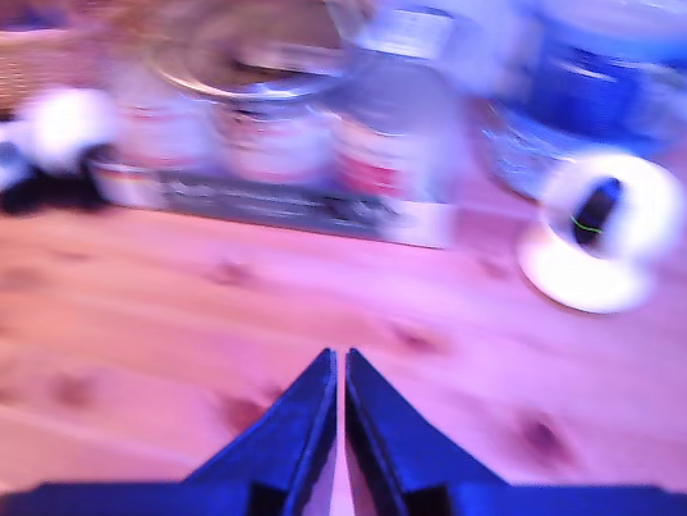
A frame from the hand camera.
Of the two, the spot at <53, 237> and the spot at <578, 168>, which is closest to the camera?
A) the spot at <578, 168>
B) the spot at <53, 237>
A) the spot at <578, 168>
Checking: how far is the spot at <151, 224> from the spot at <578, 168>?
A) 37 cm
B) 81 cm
A) 37 cm
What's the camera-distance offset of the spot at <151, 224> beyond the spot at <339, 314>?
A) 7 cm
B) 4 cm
A) 7 cm
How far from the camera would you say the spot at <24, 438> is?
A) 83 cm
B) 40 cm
B) 40 cm
